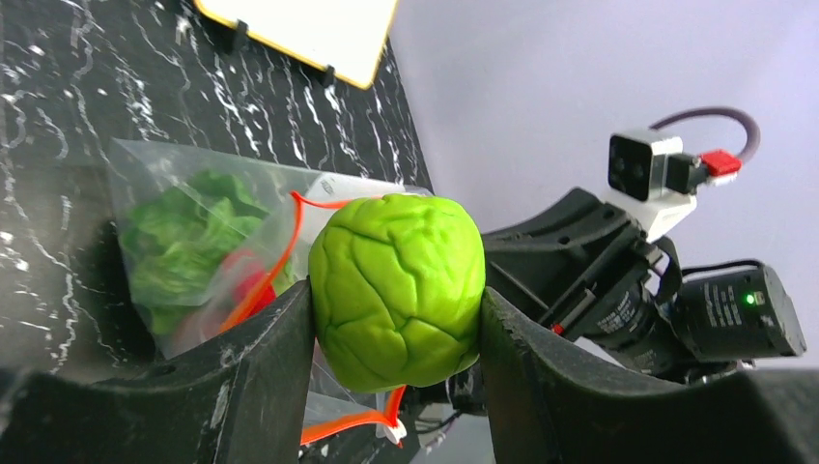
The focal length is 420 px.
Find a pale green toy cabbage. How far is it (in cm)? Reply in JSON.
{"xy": [396, 253], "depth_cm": 12.3}
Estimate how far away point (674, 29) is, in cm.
63.6
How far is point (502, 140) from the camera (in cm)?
80.4
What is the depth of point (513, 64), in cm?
76.1
